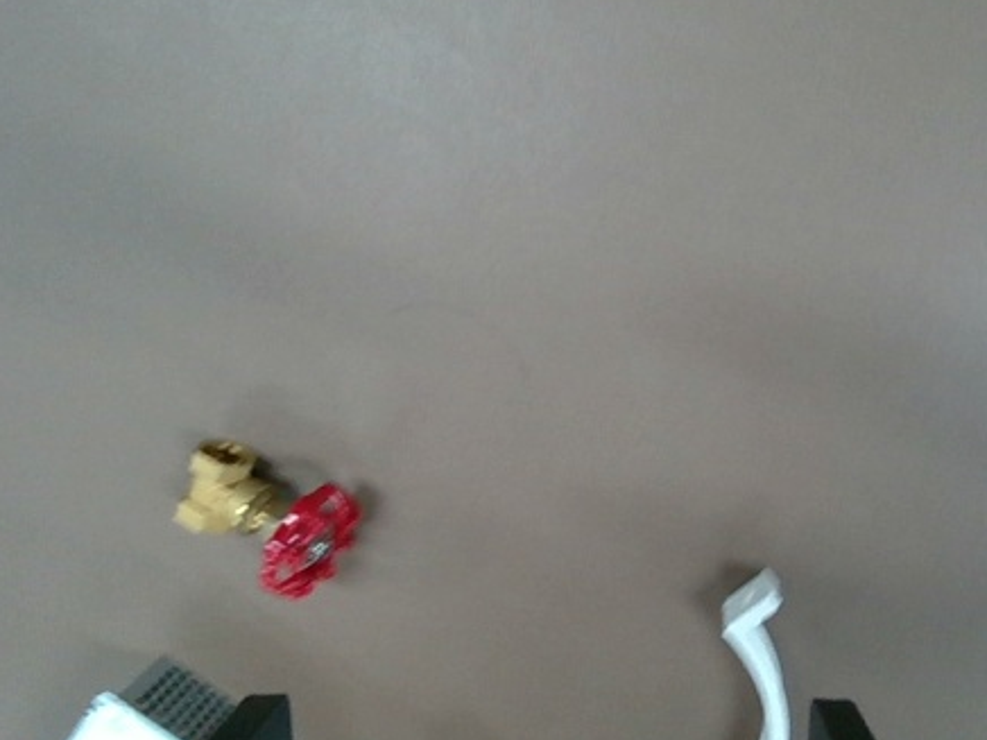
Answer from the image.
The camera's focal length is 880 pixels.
- Is it left or right that the red valve needs to move in order to be horizontally centred in the image?
- Right.
- Imagine sliding the red valve near (313,535) to where the brass fitting near (232,501) is: how far left/right, up/down and forward/back does it go, by the camera's axes?
- Left 3.9 centimetres, up 1.2 centimetres, forward 1.4 centimetres.
